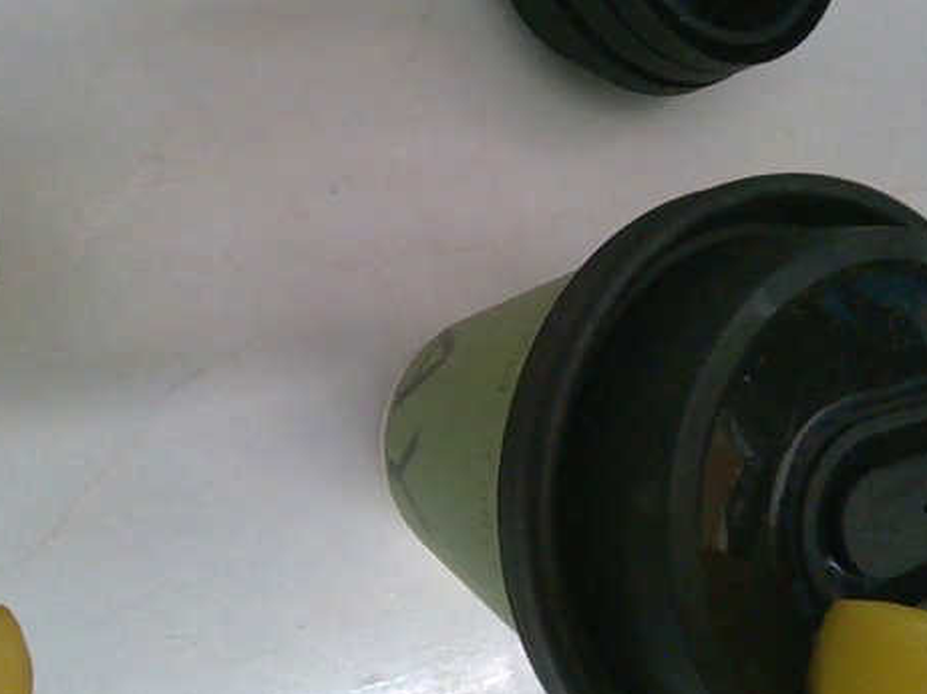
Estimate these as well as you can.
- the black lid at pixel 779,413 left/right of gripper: right
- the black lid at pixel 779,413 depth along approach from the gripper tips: 1.0 centimeters
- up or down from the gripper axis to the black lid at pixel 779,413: up
